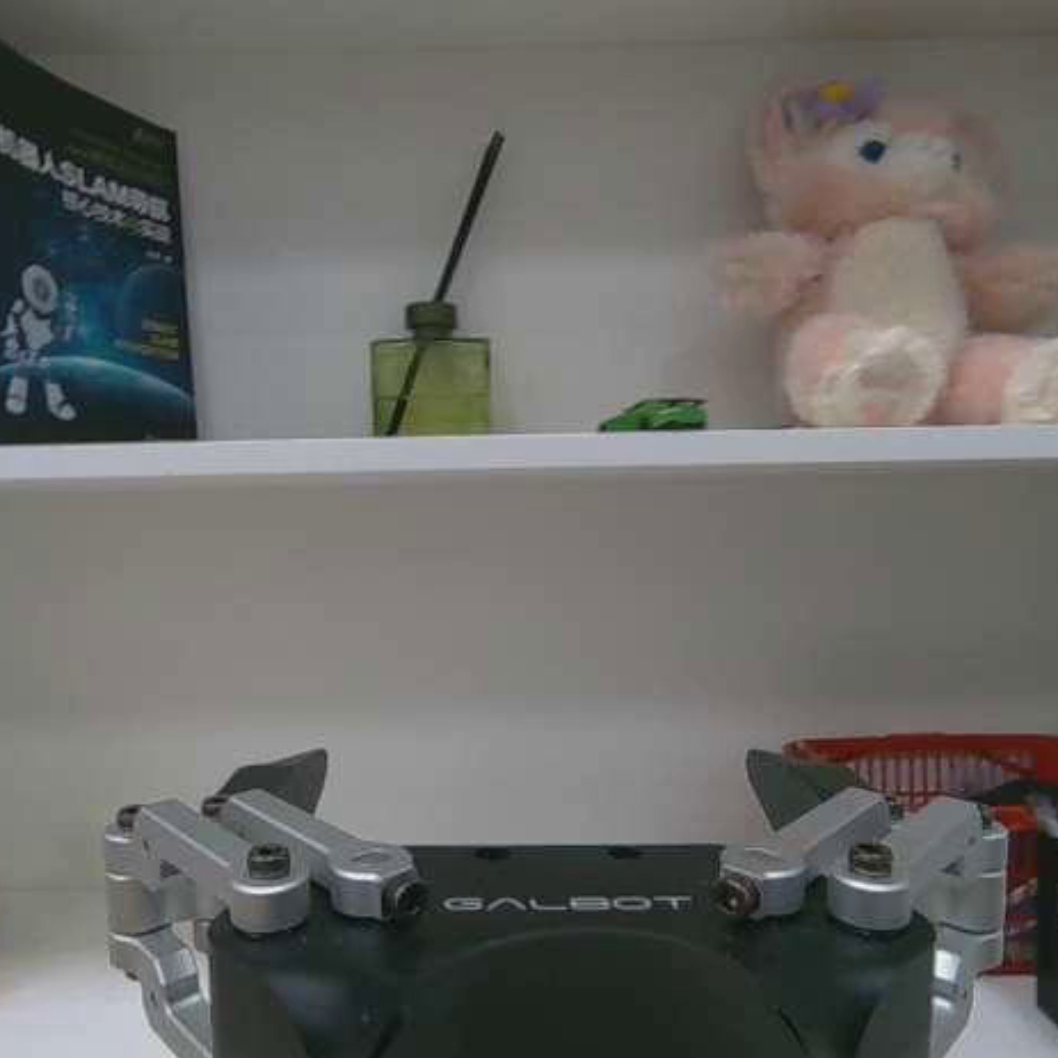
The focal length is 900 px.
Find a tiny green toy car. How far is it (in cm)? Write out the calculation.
Pixel: (668, 412)
Edge pixels: (618, 414), (704, 414)
Size in the image = 704 - 618 = 86 px
Real size ≈ 5.1 cm
Depth = focal length × real size / size in the image = 900 × 5.1 / 86 = 53.4 cm
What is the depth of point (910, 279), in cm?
58.5
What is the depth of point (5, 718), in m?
0.72
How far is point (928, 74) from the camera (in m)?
0.69
